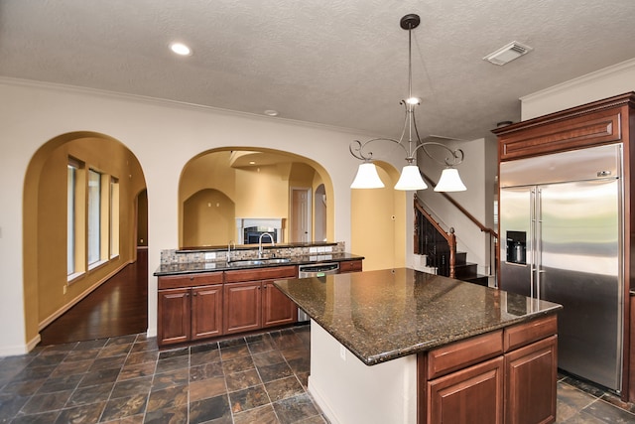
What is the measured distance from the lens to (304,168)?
825cm

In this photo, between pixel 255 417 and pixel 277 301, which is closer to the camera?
pixel 255 417

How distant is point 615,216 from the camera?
7.57 feet

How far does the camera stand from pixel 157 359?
293 cm

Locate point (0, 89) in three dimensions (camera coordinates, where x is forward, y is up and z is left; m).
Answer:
(2.95, 1.24, 3.22)

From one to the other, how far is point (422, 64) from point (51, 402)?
4.11 meters

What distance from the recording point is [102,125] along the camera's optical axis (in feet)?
10.8

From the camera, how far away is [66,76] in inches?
113

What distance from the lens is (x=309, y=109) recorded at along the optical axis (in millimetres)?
3738

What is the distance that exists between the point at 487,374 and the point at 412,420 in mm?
504

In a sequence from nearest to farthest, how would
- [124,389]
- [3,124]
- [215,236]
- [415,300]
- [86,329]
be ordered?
[415,300] → [124,389] → [3,124] → [86,329] → [215,236]

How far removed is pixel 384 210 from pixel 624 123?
3718 millimetres

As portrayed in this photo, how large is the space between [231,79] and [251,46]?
2.24 feet

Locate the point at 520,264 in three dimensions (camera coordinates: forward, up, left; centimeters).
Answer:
(295, -54, -207)

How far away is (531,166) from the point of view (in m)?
2.85

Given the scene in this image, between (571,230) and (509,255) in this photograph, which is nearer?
(571,230)

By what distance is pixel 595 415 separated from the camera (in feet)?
6.97

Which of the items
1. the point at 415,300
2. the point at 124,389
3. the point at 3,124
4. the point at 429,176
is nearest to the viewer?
the point at 415,300

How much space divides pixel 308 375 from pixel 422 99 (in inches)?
125

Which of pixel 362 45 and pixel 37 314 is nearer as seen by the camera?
pixel 362 45

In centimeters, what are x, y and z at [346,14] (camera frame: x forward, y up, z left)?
(194, 132, -20)

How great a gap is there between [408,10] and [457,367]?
84.6 inches

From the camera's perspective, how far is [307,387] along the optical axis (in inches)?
96.6
